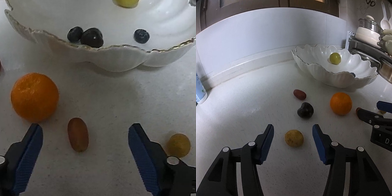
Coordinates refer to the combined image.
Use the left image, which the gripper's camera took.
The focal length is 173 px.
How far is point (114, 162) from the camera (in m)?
0.134
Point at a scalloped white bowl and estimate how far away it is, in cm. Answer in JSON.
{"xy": [172, 55], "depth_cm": 14.2}
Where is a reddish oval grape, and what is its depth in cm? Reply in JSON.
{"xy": [78, 134], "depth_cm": 13.8}
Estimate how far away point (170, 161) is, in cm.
6.8
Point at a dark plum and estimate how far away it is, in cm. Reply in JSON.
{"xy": [92, 37], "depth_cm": 19.5}
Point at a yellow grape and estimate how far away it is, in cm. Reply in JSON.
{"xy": [179, 145], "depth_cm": 12.7}
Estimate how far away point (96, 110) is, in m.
0.168
